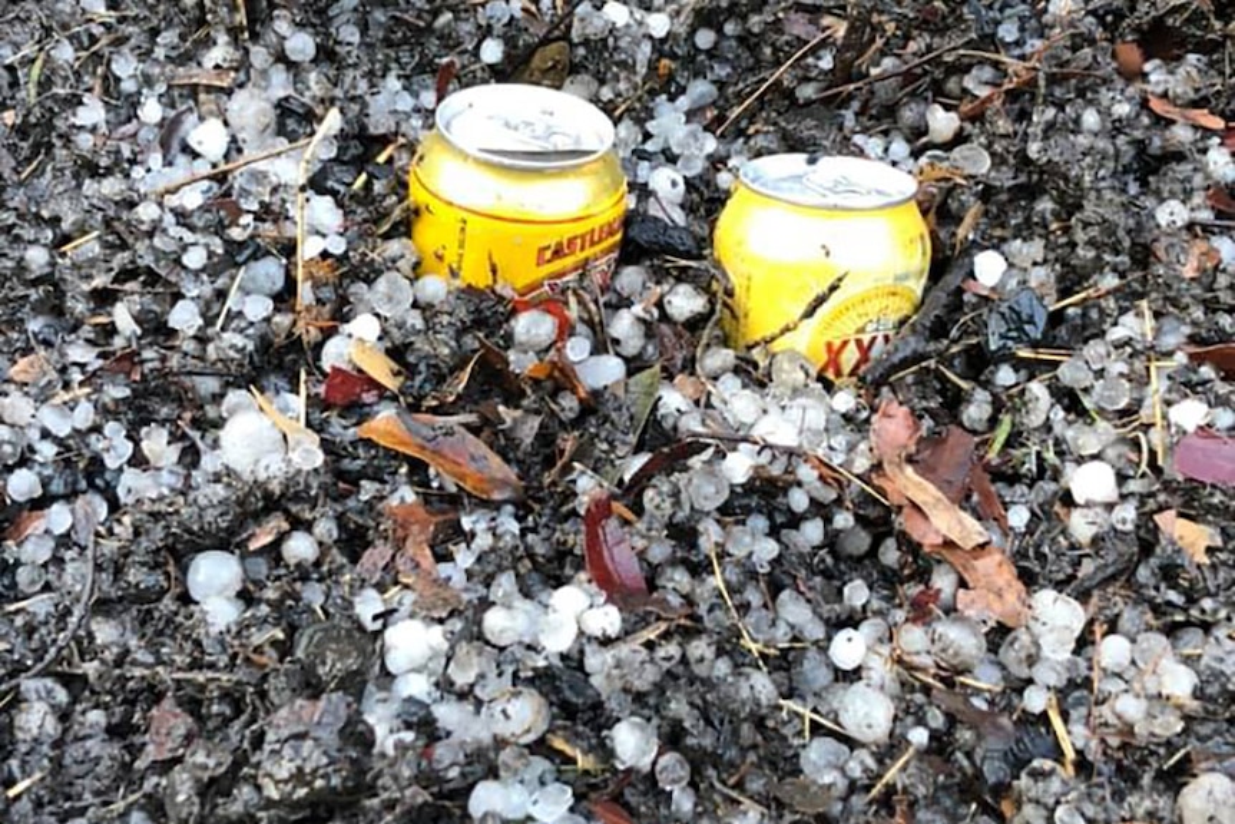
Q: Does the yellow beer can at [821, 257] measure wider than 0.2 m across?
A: no
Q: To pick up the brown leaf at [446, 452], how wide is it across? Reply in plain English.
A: About 0.014 m across.
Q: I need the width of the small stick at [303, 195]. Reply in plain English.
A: roughly 0.003 m
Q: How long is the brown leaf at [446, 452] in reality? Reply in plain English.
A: 0.046 m end to end.
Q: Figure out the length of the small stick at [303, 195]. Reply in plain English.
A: Probably 0.068 m.
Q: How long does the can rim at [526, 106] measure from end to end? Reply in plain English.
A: I'd guess 0.055 m.
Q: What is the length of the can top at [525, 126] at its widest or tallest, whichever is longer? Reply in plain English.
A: It's 0.054 m long.
